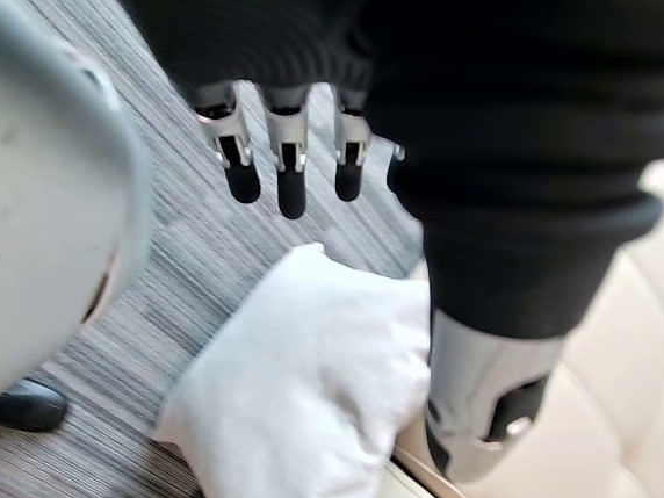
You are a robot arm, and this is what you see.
Camera-to-pixel (72, 426) range?
=> about 512 millimetres
Estimate the distance that separates pixel (98, 367) and pixel (146, 352).
=> about 69 millimetres
Need depth of pixel (146, 352) from the camera.
=> about 561 millimetres
